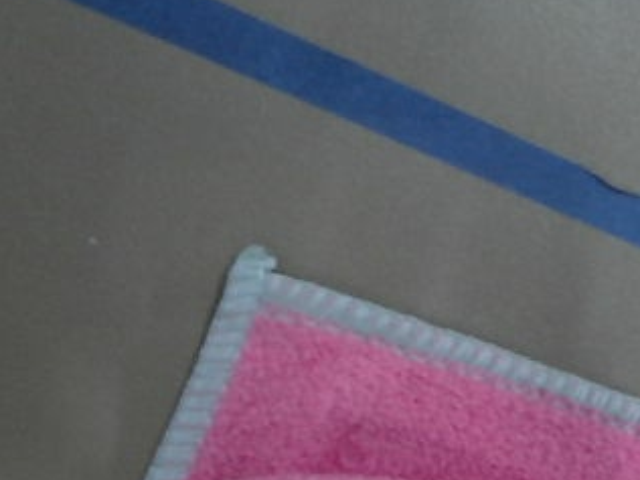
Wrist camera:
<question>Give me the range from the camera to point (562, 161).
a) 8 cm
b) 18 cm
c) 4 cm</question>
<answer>b</answer>
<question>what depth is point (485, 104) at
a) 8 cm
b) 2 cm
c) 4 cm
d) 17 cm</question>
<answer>d</answer>
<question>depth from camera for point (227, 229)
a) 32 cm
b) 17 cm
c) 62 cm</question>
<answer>b</answer>
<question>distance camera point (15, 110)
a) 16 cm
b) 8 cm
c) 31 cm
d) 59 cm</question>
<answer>a</answer>
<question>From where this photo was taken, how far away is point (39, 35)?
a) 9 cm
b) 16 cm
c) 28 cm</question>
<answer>b</answer>
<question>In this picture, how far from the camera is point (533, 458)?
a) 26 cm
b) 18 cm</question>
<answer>b</answer>
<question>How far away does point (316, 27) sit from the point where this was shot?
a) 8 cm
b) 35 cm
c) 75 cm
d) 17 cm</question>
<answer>d</answer>
